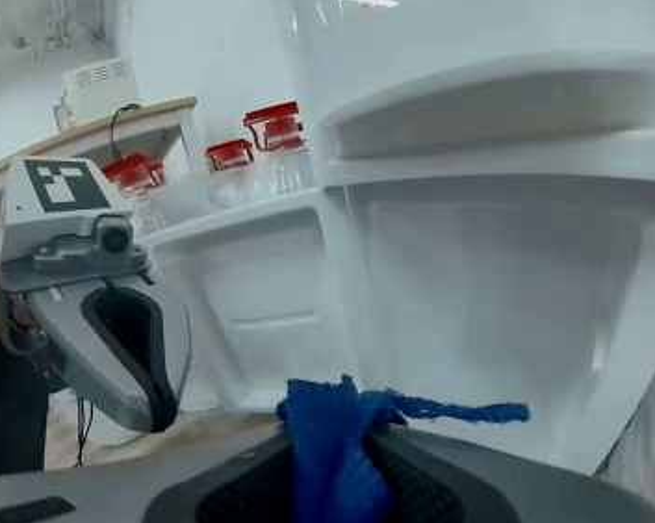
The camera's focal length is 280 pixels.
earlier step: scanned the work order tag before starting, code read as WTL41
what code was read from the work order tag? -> the code on the work order tag was WTL41.
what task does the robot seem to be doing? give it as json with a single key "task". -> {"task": "handling a blue cloth by a white molded surface, possibly to wipe it"}
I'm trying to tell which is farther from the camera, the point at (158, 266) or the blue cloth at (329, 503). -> The point at (158, 266).
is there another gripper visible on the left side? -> yes, there's another gripper on the left.
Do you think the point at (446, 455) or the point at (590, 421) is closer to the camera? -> The point at (446, 455).
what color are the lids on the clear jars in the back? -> the lids are red.
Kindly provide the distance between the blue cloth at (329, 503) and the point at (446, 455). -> Roughly 4.2 cm.
